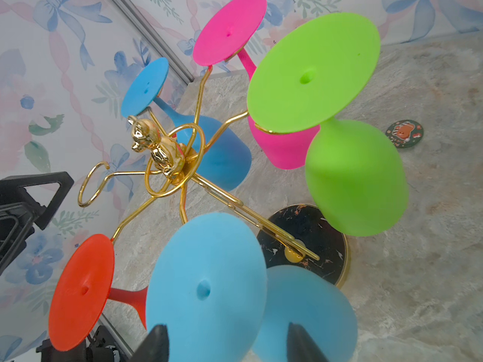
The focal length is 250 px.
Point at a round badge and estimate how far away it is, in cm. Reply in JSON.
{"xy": [405, 131], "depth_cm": 40.3}
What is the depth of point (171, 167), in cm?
21.1
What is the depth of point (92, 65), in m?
0.694
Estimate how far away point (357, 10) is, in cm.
47.8
